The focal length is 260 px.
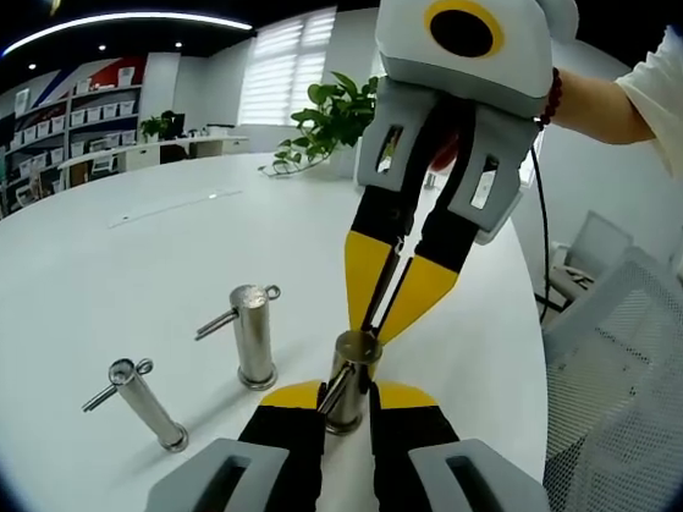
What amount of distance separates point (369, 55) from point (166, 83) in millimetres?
4009

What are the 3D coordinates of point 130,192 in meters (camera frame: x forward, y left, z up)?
(0.449, 0.503, 0.159)

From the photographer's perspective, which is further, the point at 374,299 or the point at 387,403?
the point at 374,299

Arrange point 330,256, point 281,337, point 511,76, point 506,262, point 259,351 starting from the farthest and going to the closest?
1. point 506,262
2. point 330,256
3. point 281,337
4. point 259,351
5. point 511,76

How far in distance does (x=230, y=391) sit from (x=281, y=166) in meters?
0.739

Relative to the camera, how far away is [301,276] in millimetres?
257

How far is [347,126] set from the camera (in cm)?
70.2

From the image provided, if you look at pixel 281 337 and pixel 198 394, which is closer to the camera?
pixel 198 394

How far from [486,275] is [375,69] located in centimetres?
275.3

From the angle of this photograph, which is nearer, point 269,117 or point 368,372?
point 368,372

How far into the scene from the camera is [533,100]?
0.225ft

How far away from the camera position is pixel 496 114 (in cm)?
9.0

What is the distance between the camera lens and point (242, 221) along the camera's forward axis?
36.3cm

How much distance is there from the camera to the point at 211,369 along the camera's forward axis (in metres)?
0.140

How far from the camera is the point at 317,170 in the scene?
2.884ft

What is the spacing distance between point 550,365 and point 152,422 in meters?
0.332

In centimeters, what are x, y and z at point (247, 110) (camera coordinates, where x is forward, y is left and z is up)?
(347.8, 150.4, 234.8)

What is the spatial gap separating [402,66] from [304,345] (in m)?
0.180

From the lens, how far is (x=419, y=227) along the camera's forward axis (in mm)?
473

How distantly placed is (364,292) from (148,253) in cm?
27.4

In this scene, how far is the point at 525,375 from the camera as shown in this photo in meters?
0.166

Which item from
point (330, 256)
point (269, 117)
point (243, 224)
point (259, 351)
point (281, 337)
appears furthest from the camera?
point (269, 117)

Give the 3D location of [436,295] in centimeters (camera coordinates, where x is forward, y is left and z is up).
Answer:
(9.9, -3.9, -1.6)
